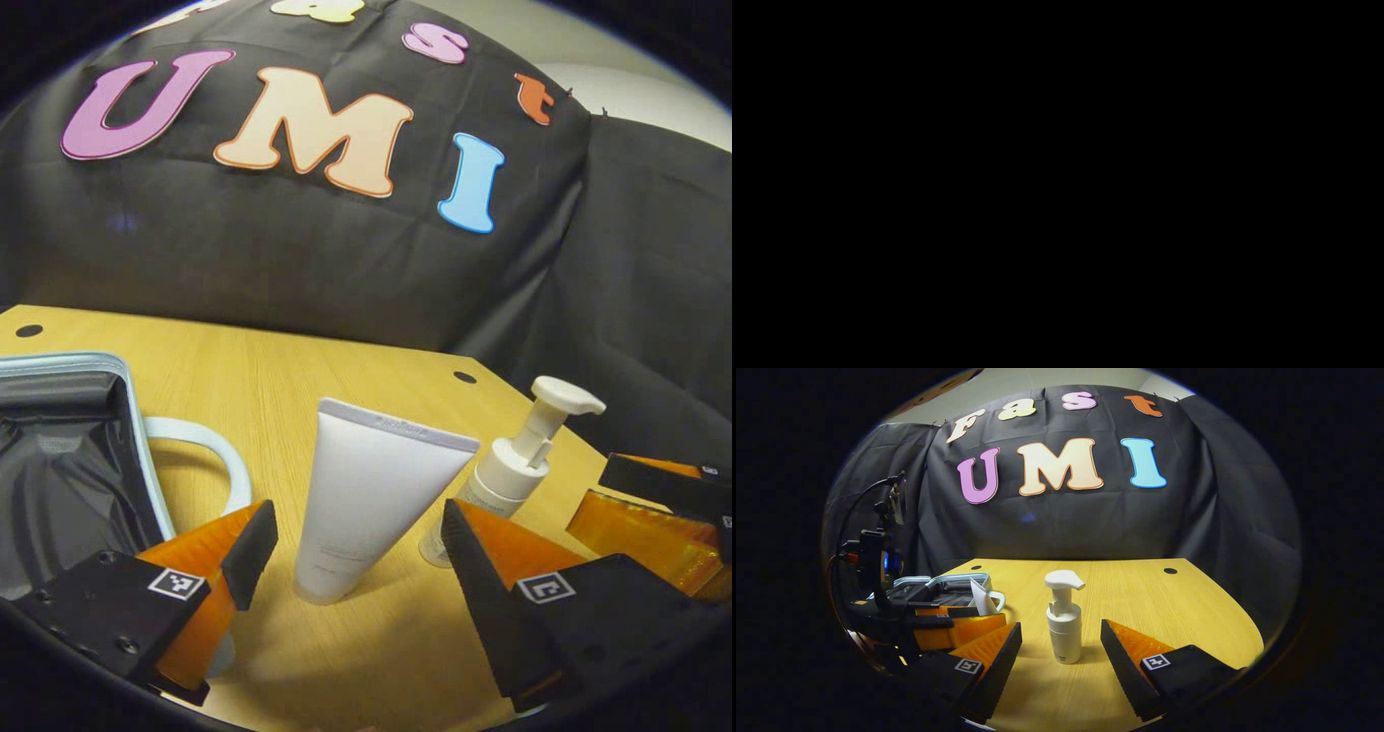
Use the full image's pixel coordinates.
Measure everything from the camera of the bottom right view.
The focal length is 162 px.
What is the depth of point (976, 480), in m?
0.696
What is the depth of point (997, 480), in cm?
68.1
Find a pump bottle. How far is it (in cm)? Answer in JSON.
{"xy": [1064, 621], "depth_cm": 18.4}
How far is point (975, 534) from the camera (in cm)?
80.3
